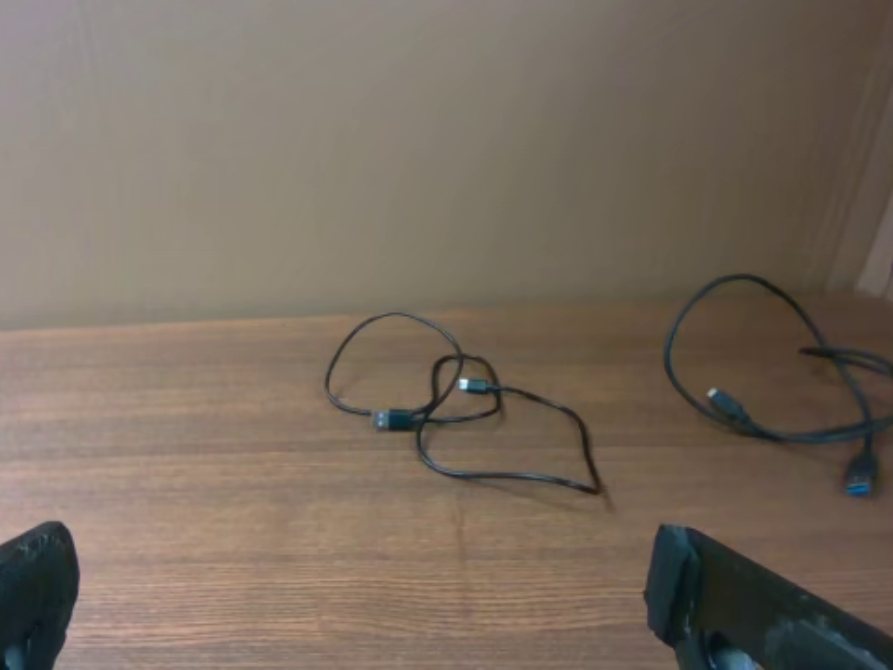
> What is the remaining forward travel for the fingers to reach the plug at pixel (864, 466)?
24.2 centimetres.
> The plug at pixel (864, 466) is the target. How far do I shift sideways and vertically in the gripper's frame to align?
31.2 centimetres to the right / 16.4 centimetres down.
